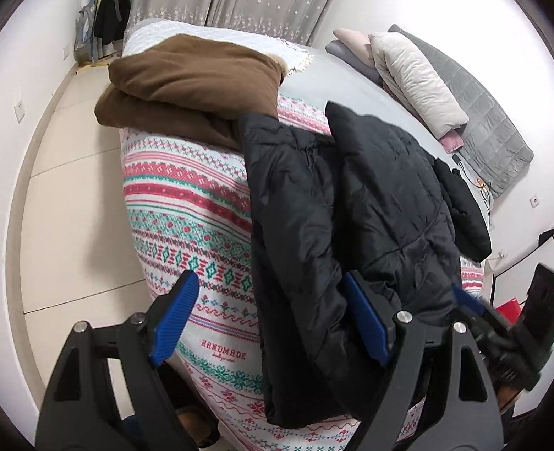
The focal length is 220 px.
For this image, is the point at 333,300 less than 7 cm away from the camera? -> No.
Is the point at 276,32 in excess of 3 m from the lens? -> No.
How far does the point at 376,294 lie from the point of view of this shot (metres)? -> Estimated at 0.087 m.
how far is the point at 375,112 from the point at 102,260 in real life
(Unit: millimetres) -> Best guess: 1183 mm.
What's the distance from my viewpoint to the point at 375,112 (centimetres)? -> Around 78.2 cm.
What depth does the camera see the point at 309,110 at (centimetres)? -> 51.3 cm.
